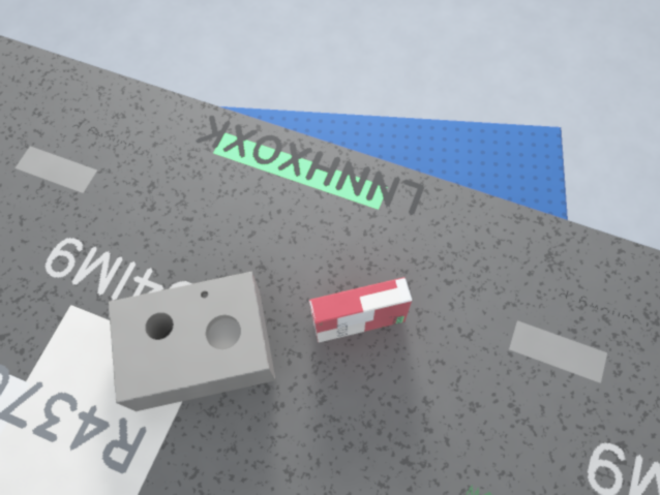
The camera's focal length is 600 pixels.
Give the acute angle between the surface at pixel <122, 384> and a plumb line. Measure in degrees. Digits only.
90
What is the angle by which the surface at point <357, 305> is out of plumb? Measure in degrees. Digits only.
90
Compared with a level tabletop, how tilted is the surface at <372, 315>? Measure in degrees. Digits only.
90
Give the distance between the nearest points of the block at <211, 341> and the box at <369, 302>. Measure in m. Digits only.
0.03
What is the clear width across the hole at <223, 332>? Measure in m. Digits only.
0.02
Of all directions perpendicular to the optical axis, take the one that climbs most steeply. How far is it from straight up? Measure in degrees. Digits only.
67
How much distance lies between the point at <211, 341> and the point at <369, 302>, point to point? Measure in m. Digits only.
0.10
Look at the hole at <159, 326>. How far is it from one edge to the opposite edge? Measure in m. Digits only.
0.02
